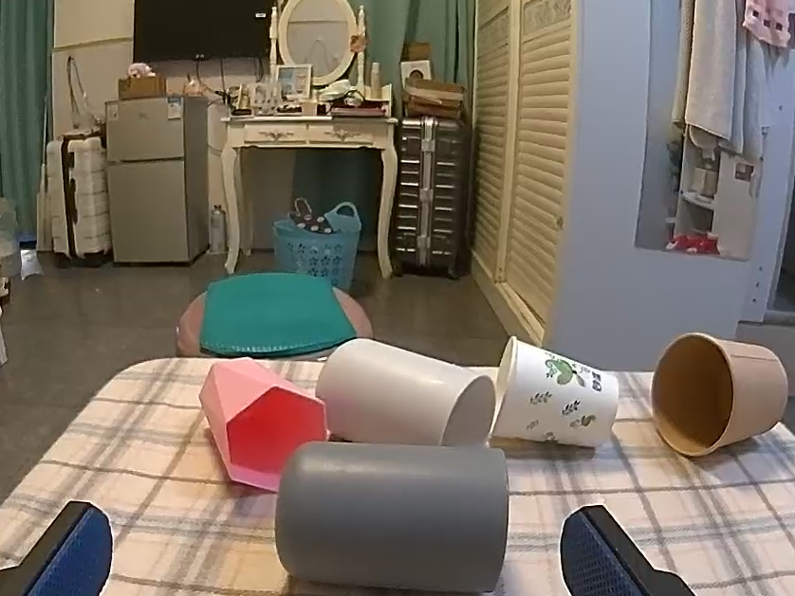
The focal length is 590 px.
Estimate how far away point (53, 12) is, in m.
2.589
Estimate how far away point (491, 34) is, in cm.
211.6
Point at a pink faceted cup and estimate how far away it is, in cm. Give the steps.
Position in the image: (262, 423)
Edges: (226, 474), (283, 378)
Apparent size = sqrt((283 - 226)**2 + (474 - 378)**2) = 112 px
Physical size ~ 6.5 cm
Depth = focal length * physical size / apparent size = 590 * 6.5 / 112 = 34.2 cm
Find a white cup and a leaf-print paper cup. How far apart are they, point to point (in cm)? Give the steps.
White cup: at (404, 390), depth ~ 34.0 cm
Leaf-print paper cup: at (554, 392), depth ~ 35.8 cm
Difference in the image plane ~ 10.1 cm
Depth difference = 35.8 - 34.0 = 1.8 cm
Straight-line distance = sqrt(difference in the image plane**2 + depth difference**2) = sqrt(10.1**2 + 1.8**2) = 10.3 cm
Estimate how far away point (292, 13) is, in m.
2.460
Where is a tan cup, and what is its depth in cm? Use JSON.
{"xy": [716, 392], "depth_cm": 40.2}
